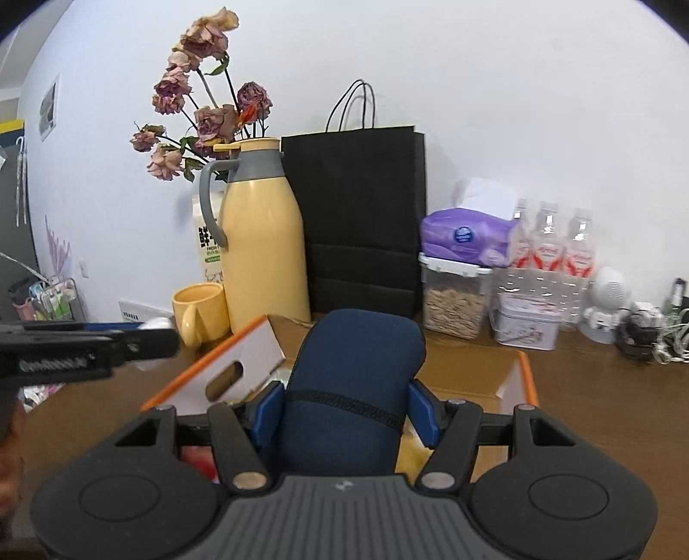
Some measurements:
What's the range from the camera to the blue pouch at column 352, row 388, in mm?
approx. 122 millimetres
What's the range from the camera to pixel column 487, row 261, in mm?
approx. 420 millimetres
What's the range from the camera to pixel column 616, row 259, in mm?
approx. 440 millimetres
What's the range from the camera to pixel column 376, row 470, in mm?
approx. 108 millimetres
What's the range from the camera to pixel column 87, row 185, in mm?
approx. 976 millimetres
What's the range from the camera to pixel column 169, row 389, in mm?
approx. 271 millimetres
